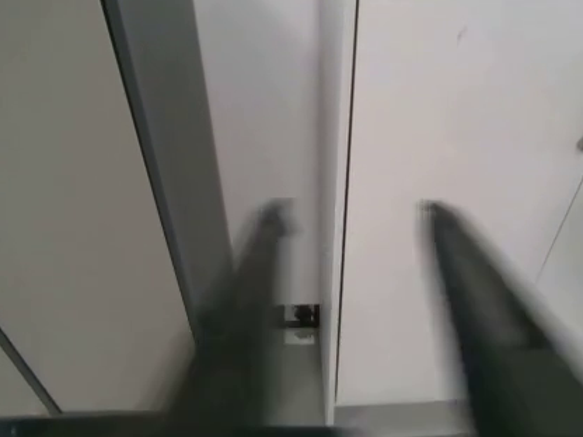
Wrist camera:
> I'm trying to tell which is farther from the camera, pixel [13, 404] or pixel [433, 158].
pixel [13, 404]
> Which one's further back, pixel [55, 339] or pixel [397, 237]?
pixel [55, 339]
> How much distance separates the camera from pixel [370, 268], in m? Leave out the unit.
0.540
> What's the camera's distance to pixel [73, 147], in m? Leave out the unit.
0.433
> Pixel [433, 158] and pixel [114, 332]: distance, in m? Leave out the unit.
0.465
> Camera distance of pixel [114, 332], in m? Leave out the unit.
0.619
